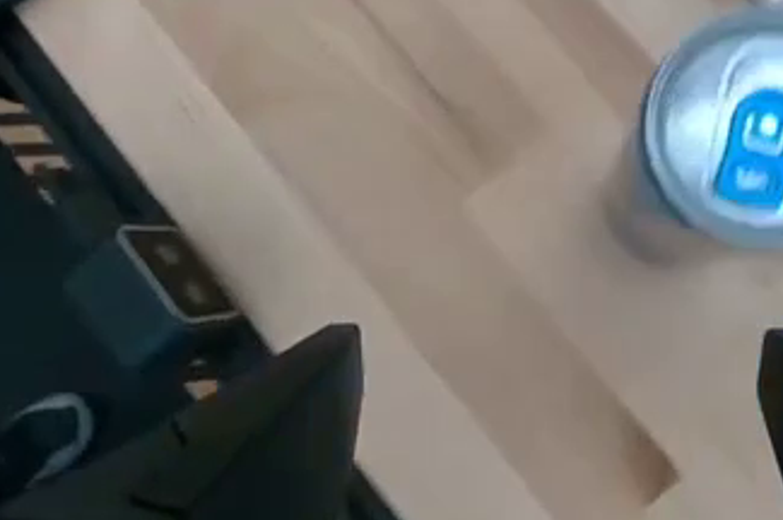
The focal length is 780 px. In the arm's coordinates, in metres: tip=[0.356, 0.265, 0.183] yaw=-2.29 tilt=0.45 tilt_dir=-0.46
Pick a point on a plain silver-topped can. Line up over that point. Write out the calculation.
Plain silver-topped can: at (757, 160)
Spot straight below the gripper: (579, 300)
Offset right in the image ~ 0.039 m
Offset up in the image ~ 0.034 m
Image right, in the arm's axes = (cos(yaw), sin(yaw)) = (cos(-2.29), sin(-2.29)) = (-0.659, -0.752)
Image up, in the arm's axes = (-sin(yaw), cos(yaw)) = (0.752, -0.659)
Move = offset right * image right + offset up * image up = 0.039 * (-0.659, -0.752) + 0.034 * (0.752, -0.659) = (0.000, -0.052) m
New position = tip + move = (0.356, 0.265) + (0.000, -0.052) = (0.356, 0.213) m
Distance to move = sqrt(0.000**2 + (-0.052)**2) = 0.052 m
Lined up to begin with (within 0.02 m)? 0.052 >= 0.02, so no
